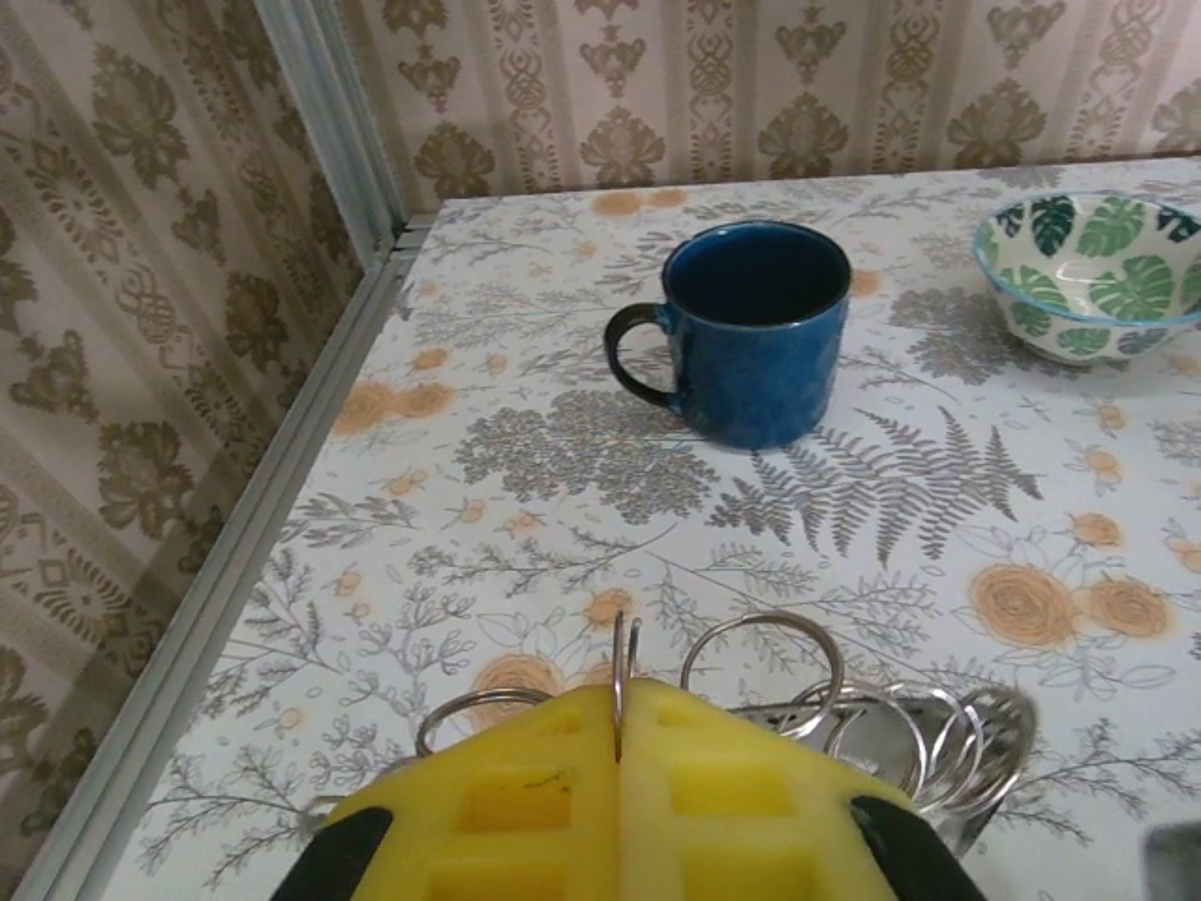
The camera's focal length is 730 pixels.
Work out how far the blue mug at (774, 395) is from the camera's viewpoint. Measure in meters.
Depth: 0.348 m.
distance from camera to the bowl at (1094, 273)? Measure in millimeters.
421 mm or so.
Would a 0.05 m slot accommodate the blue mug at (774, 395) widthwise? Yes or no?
No
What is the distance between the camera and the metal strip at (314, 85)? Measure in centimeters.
It's 54.2 cm away.
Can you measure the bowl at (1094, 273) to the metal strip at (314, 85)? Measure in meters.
They're about 0.545 m apart.
